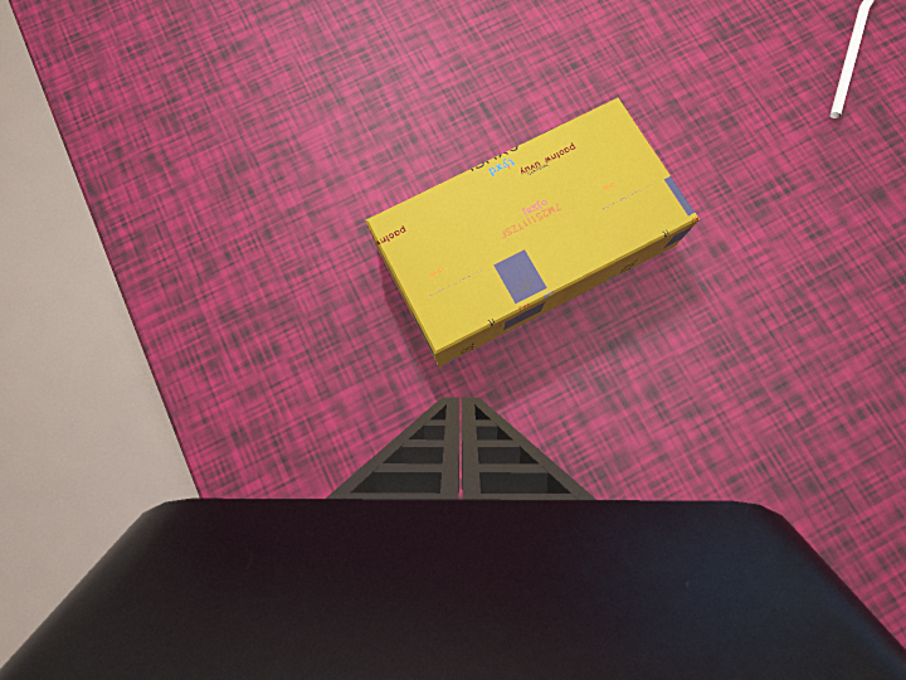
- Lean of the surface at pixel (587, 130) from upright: 90 deg
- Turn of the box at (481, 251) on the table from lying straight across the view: 27 deg
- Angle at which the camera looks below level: 77 deg
